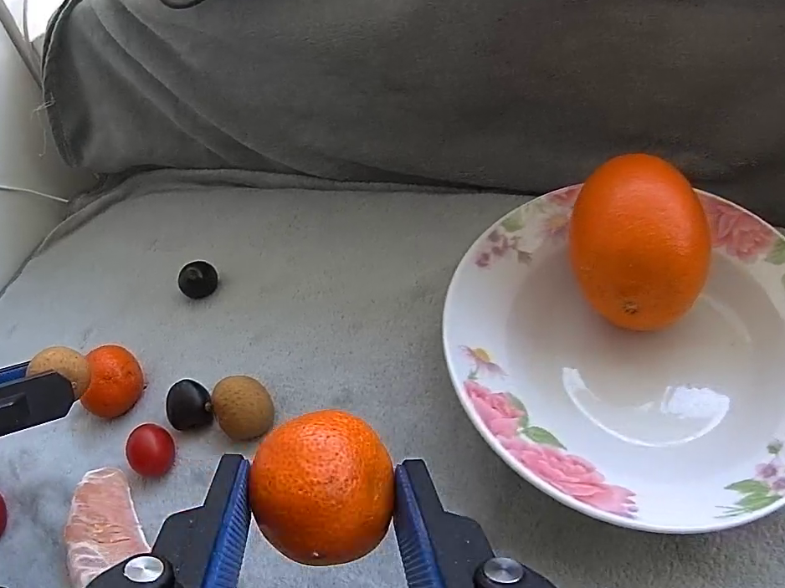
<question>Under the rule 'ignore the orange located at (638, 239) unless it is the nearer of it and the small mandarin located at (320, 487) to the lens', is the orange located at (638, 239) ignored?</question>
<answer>yes</answer>
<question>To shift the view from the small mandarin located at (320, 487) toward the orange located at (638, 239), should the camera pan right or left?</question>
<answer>right</answer>
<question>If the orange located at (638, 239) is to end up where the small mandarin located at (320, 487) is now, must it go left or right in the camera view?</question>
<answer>left</answer>
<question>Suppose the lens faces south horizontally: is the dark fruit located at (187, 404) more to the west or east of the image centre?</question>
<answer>east</answer>
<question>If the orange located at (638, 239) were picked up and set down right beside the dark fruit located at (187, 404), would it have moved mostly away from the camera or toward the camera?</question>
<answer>away from the camera</answer>
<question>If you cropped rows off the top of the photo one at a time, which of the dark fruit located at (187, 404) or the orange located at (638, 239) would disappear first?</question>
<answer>the orange</answer>
